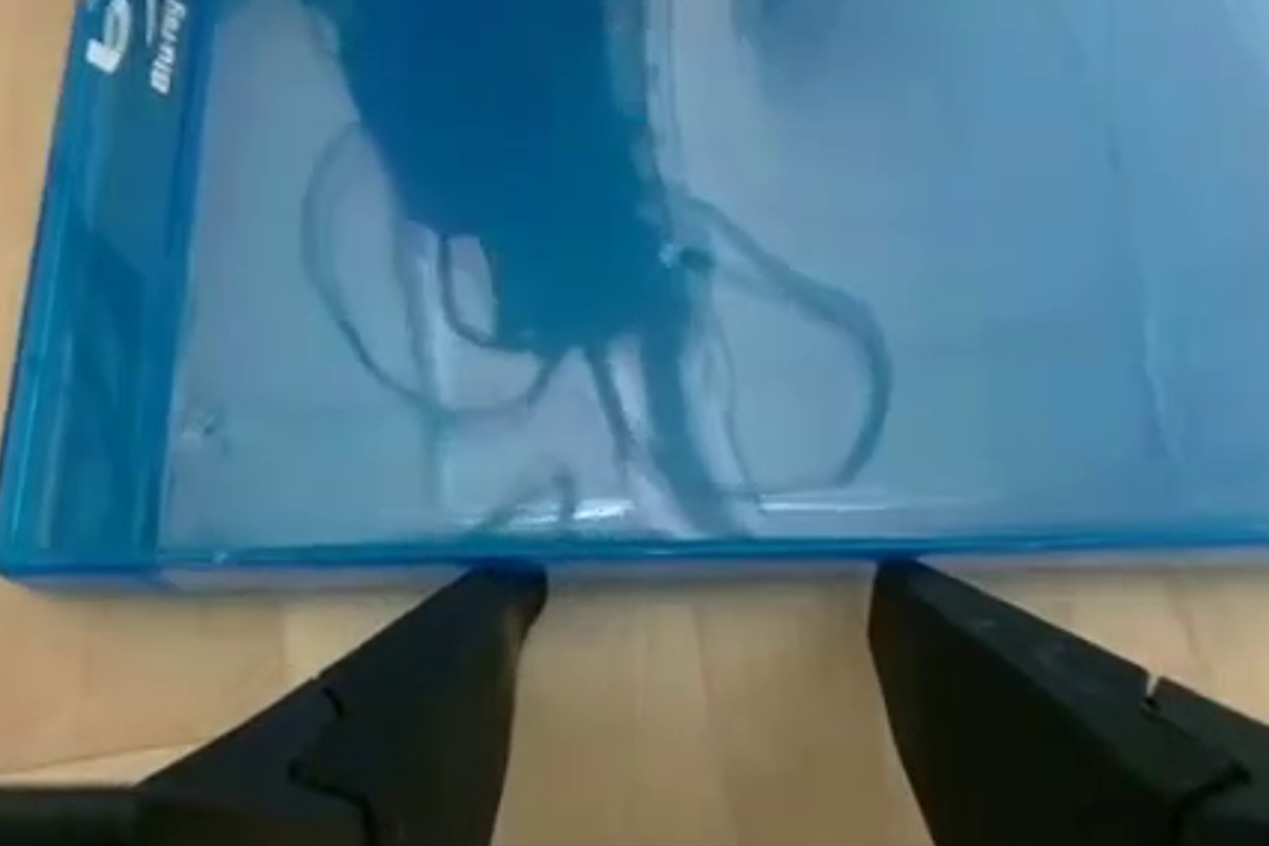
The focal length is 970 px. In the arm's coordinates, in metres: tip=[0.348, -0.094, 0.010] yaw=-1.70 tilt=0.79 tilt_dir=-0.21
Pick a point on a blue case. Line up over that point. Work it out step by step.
Blue case: at (808, 224)
Where the gripper would land: (677, 621)
Gap right in the image ≈ 0.018 m
Gap up in the image ≈ 0.054 m
Image right, in the arm's axes = (cos(yaw), sin(yaw)) = (cos(-1.70), sin(-1.70)) = (-0.129, -0.992)
Image up, in the arm's axes = (-sin(yaw), cos(yaw)) = (0.992, -0.129)
Move = gap right · image right + gap up · image up = 0.018 · (-0.129, -0.992) + 0.054 · (0.992, -0.129) = (0.051, -0.025) m
Goal = tip + move = (0.348, -0.094) + (0.051, -0.025) = (0.399, -0.119) m
Distance to move = √(0.051² + (-0.025)²) = 0.057 m
Lined up before moving (within 0.02 m)? 0.057 ≥ 0.02, so no
